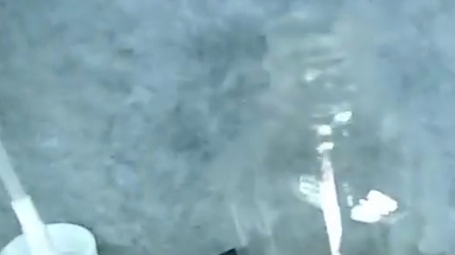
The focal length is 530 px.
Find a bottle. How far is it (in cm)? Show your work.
Position in the image: (339, 198)
Edges: (239, 233), (444, 233)
Size in pixels = 444 - 239 = 205 px
Actual size ≈ 5.0 cm
Depth = focal length · actual size / size in pixels = 530 · 5.0 / 205 = 12.9 cm
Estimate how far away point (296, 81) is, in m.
0.11
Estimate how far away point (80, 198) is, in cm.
13.6
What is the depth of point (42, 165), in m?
0.13
